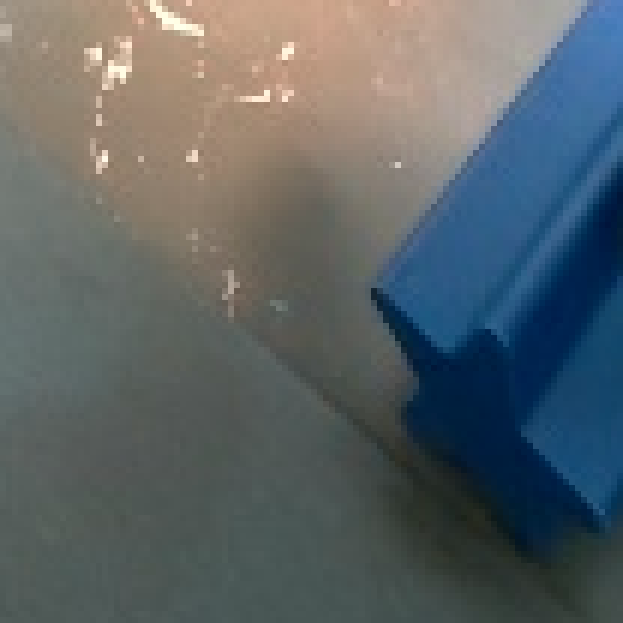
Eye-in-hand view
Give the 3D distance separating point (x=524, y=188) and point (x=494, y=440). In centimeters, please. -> 3.0
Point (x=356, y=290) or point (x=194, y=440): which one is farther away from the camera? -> point (x=356, y=290)
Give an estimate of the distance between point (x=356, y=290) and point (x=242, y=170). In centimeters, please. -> 3.0
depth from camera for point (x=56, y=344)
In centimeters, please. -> 13.0
